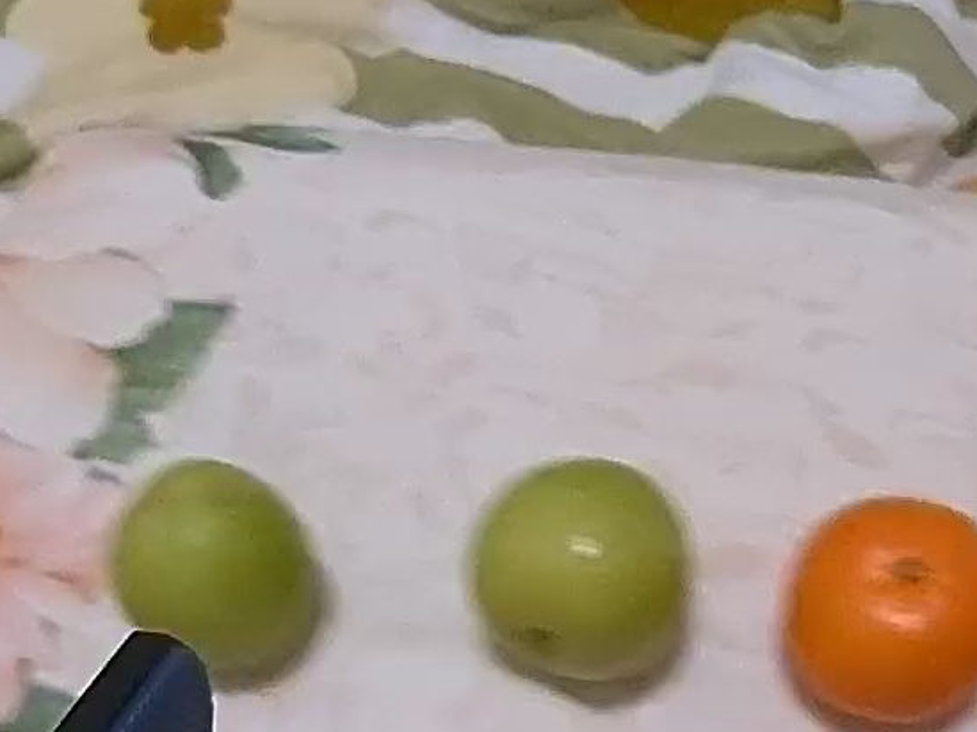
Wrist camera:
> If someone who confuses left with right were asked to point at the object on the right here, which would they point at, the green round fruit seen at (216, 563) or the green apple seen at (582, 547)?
The green round fruit
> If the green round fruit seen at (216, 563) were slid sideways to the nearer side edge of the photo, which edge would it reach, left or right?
Left
